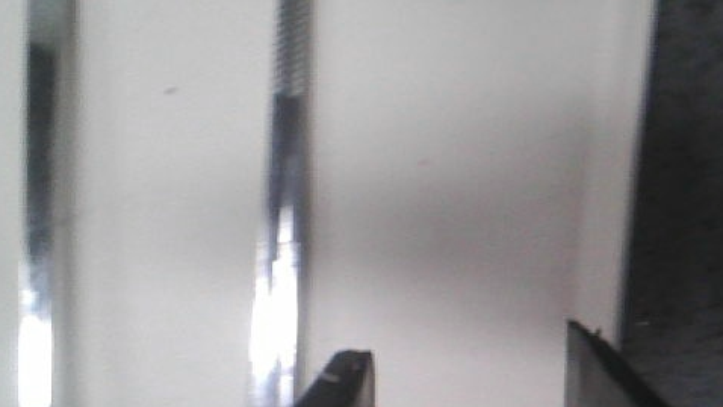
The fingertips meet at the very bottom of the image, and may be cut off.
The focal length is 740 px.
<question>How far is the tray at (466, 80) from the end effector fingertips in millimeters? No need to be exact. Tell me briefly.</question>
<answer>I'd put it at 91 millimetres.</answer>
<question>Forward gap along the tool axis between gripper tips and the chopsticks at (285, 201) in millimeters? No need to be exact. Tell me briefly.</question>
<answer>Still 75 millimetres.</answer>
<question>How do I reposition the tool tip sideways and up or down so it's aimed at the chopsticks at (285, 201) in millimeters? No need to be exact. Tell me briefly.</question>
<answer>It needs 47 millimetres left and 5 millimetres up.</answer>
<question>which way to nudge the arm for the fork at (35, 232), left or right
Tell me briefly.</question>
<answer>Left, that's it.</answer>
<question>Along the approach vector, what's the offset from the TCP to the fork at (35, 232) in millimeters? No need to be exact. Tell me briefly.</question>
<answer>That'd be 69 millimetres.</answer>
